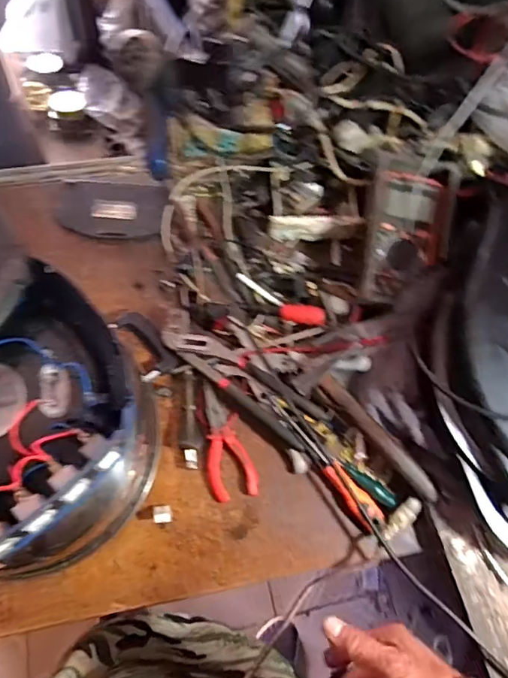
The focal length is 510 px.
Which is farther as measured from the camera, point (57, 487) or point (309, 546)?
point (309, 546)

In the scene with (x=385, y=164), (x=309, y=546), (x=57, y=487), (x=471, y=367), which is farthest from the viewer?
(x=385, y=164)

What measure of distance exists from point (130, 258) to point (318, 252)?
0.931ft

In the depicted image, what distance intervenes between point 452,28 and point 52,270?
667 mm

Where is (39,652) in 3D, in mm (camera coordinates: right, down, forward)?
(-530, 772, 1246)

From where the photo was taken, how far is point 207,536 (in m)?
0.62

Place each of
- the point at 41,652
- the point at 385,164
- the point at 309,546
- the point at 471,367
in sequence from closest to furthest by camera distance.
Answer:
the point at 471,367 → the point at 309,546 → the point at 385,164 → the point at 41,652

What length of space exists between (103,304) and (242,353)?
0.21 meters

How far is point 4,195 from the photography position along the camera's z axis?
0.71 m

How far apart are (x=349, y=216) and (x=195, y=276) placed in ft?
0.80

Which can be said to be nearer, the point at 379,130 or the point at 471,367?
the point at 471,367

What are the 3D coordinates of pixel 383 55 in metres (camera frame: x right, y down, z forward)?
(0.205, -0.450, 0.820)

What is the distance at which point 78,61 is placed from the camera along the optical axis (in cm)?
195.6

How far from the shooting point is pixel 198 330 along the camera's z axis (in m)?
0.71

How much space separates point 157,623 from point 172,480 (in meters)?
0.28

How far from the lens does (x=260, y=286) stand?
73.4 centimetres

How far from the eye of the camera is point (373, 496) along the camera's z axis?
64.7 centimetres

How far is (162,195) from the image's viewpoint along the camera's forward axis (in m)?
0.77

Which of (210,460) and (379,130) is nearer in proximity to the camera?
(210,460)

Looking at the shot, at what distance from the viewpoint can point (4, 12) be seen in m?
1.67

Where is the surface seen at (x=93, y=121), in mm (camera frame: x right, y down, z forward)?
(-576, -780, 1797)

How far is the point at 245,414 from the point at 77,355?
0.800ft

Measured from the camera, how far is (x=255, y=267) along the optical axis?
2.495ft
